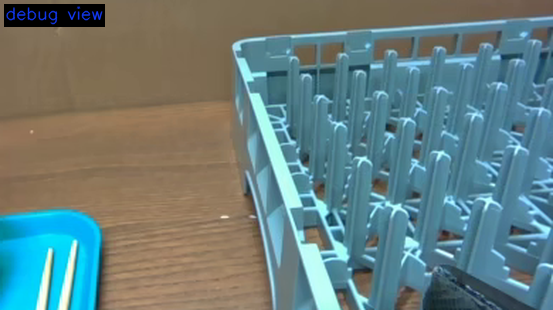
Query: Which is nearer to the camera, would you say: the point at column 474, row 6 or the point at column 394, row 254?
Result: the point at column 394, row 254
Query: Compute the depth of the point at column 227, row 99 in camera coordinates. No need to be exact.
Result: 64 cm
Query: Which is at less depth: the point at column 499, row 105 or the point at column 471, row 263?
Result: the point at column 471, row 263
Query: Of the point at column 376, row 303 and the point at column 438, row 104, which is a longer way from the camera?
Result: the point at column 438, row 104
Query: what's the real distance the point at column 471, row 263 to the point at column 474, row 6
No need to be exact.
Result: 46 cm
